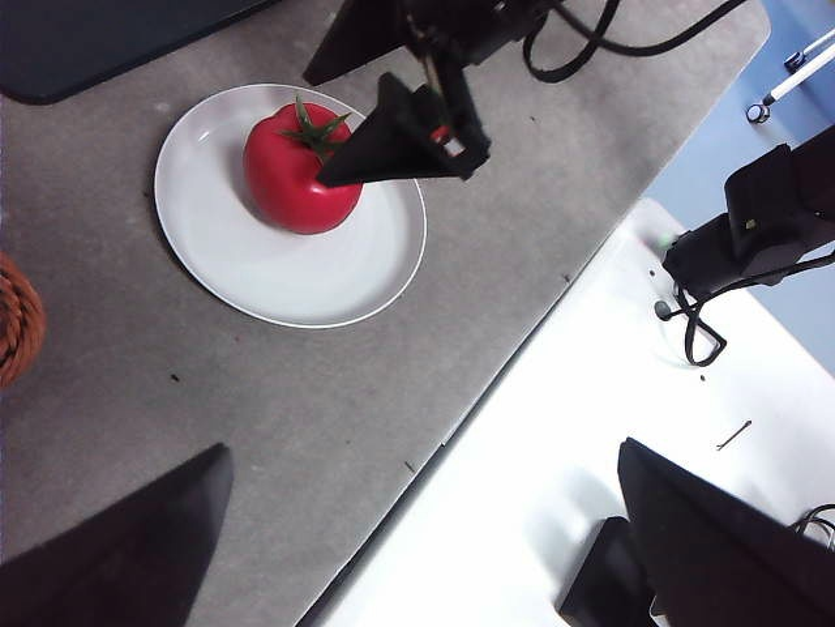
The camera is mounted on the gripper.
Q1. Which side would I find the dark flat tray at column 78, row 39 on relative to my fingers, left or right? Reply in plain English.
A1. For alignment with the dark flat tray at column 78, row 39, the direction of travel is left.

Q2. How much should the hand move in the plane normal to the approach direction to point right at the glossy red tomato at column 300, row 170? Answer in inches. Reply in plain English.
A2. Aligning the claw with the glossy red tomato at column 300, row 170 in the end effector's frame takes 3.1 in to the left and 1.0 in up.

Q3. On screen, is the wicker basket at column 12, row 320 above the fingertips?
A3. Yes.

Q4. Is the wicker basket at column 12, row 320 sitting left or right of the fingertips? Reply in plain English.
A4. With respect to the fingers, the wicker basket at column 12, row 320 is located on the left.

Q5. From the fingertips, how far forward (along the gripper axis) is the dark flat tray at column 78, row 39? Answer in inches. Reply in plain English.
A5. The approach depth from the fingertips to the dark flat tray at column 78, row 39 is about 12.9 in.

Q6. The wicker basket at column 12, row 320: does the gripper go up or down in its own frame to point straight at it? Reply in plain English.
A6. In the gripper frame, the vertical direction toward the wicker basket at column 12, row 320 is down.

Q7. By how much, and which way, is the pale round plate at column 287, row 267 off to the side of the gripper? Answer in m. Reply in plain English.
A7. Lining my fingers up with the pale round plate at column 287, row 267 takes a sideways move of 0.097 m to the left.

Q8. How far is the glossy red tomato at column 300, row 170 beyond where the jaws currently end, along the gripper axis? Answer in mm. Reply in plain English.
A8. Measured along the approach axis, the fingertips are short of the glossy red tomato at column 300, row 170 by 270 mm.

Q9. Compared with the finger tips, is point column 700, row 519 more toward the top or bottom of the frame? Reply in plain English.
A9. Point column 700, row 519 is closer to the bottom edge than the finger tips.

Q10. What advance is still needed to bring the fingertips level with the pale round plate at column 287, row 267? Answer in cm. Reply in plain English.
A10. The approach-axis offset between the TCP and the pale round plate at column 287, row 267 is 28.7 cm.

